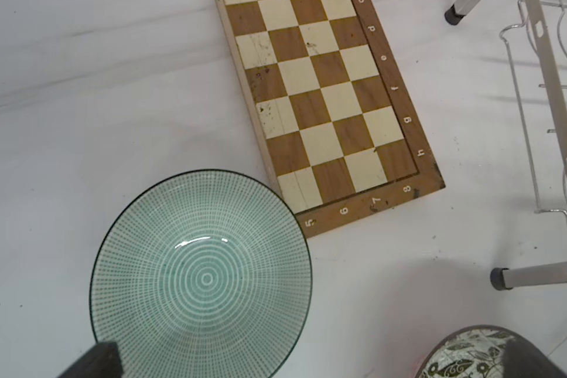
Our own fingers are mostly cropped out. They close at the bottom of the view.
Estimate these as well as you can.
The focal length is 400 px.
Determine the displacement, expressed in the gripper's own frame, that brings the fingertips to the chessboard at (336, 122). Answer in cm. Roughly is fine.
2 centimetres right; 3 centimetres down; 20 centimetres forward

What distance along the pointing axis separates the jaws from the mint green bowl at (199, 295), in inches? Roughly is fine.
About 5 inches

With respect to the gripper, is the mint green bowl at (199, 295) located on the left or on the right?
Left

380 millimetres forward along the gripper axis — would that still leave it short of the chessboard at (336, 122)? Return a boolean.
False

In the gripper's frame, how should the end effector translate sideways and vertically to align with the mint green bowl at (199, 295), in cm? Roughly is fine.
7 centimetres left; 11 centimetres down

